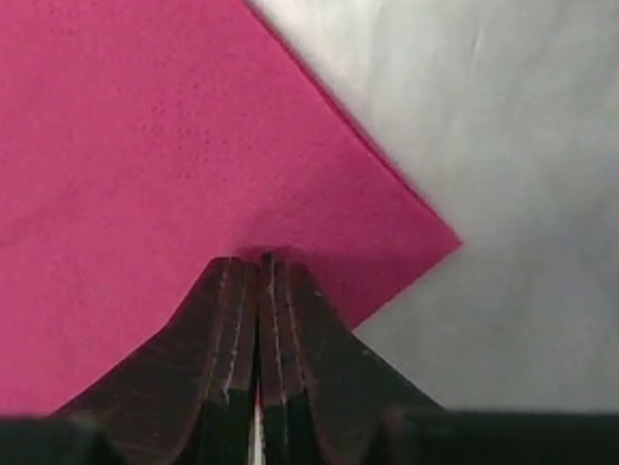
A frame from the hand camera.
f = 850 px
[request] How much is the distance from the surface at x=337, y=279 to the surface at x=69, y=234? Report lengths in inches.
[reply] Approximately 2.1in.
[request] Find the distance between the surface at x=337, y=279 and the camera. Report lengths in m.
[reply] Approximately 0.150m.
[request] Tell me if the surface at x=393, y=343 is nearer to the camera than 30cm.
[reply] Yes.
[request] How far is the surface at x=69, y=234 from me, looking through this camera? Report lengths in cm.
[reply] Approximately 16.0cm.
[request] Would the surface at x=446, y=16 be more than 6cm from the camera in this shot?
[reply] Yes.
